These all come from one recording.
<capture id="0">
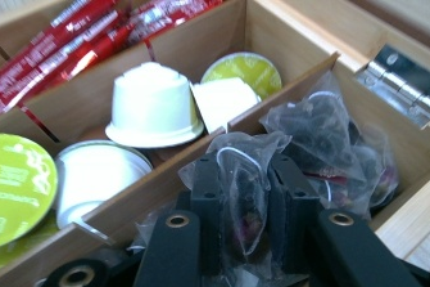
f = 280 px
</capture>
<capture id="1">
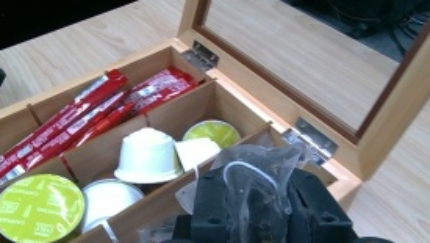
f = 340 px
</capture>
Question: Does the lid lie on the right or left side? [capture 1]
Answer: Right

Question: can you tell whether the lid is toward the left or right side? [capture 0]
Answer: Left

